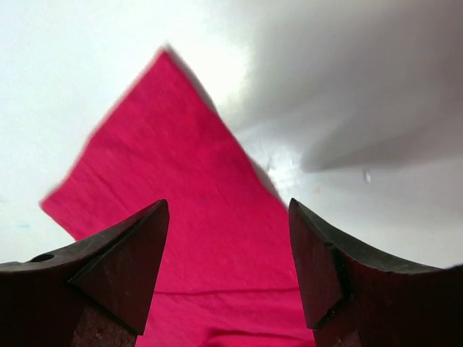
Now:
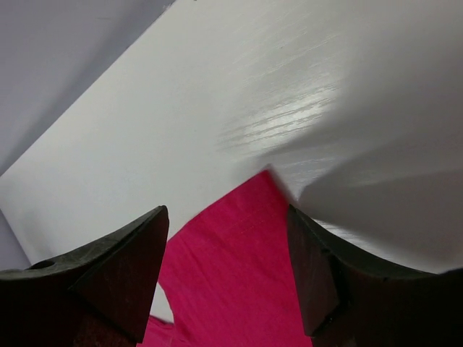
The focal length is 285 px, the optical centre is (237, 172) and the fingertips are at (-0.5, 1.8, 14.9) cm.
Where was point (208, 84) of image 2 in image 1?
out of view
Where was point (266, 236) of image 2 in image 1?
[174, 124]
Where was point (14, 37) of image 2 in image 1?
out of view
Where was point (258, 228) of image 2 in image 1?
[166, 117]
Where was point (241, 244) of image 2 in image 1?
[150, 142]
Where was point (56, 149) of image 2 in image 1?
out of view
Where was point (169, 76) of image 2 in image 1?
out of view
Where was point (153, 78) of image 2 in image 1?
out of view
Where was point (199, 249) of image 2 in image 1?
[107, 167]
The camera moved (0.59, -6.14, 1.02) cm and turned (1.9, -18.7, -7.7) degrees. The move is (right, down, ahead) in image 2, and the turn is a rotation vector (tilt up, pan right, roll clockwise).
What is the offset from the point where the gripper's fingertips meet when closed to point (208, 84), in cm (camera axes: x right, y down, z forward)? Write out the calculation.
Match in image 1: out of view, so can't triangulate
Estimated depth ≈ 14.4 cm
Right of the camera = (x − centre x) × depth ÷ focal length = (208 − 237) × 14.4 ÷ 285 = -1.5 cm
Down from the camera = (y − centre y) × depth ÷ focal length = (84 − 172) × 14.4 ÷ 285 = -4.4 cm
Offset = (right, down, depth) − fingertips = (-1.5, -4.4, 14.4) − (-0.5, 1.8, 14.9) = (-1.0, -6.2, -0.5) cm
Between the fingers? no
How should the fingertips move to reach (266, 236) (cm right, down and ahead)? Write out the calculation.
Match in image 1: (174, 124)
Lens distortion: small
Corrected for the turn = (174, 124) rotated by (-1.9, 18.7, 7.7) degrees = (274, 133)
Disparity in y = 133 − 236 = -103 px
Pixels from centre = 133 − 172 = -39 px
Depth = (focal length × move down − pixels from centre × move ahead) ÷ disparity = (285 × (-6.14) − (-39) × 1.02) ÷ (-103) = (-1749.9 − (-39.78)) ÷ (-103) = -1710.12 ÷ (-103) = 16.6 cm
Right of the camera = (x − centre x) × depth ÷ focal length = (266 − 237) × 16.6 ÷ 285 = 1.7 cm
Down from the camera = (y − centre y) × depth ÷ focal length = (236 − 172) × 16.6 ÷ 285 = 3.7 cm
Offset = (right, down, depth) − fingertips = (1.7, 3.7, 16.6) − (-0.5, 1.8, 14.9) = (2.2, 1.9, 1.7) cm
Between the fingers? no
